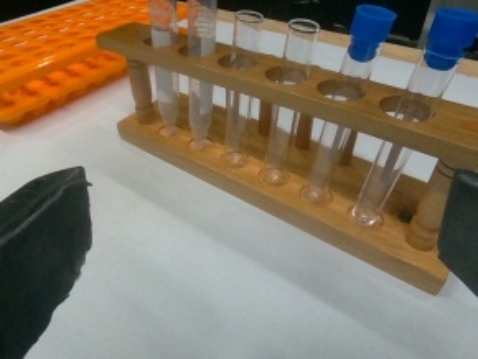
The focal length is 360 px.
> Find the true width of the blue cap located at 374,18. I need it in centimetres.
I'd put it at 1.5 centimetres.
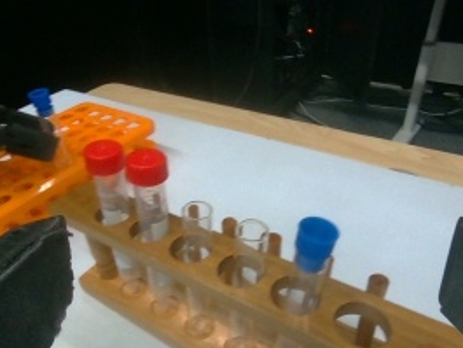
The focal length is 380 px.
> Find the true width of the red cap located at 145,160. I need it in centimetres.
I'd put it at 1.9 centimetres.
